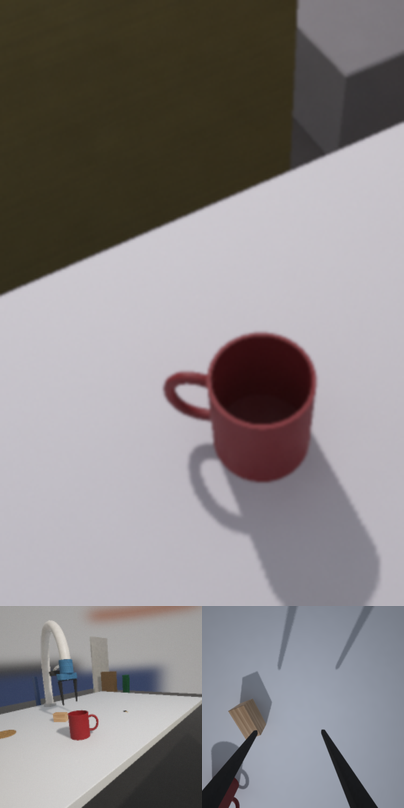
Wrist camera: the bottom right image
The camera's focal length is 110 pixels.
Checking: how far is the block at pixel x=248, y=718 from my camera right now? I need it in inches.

It's roughly 7.6 in from the lens.

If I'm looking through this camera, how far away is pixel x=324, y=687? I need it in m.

0.229 m, roughly.

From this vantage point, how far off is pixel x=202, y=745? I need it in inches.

About 10.1 in from the camera.

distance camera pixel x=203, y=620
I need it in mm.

Maybe 175 mm.

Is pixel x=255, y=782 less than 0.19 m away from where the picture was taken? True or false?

false

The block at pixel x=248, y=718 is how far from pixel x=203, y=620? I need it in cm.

Just about 18.2 cm.

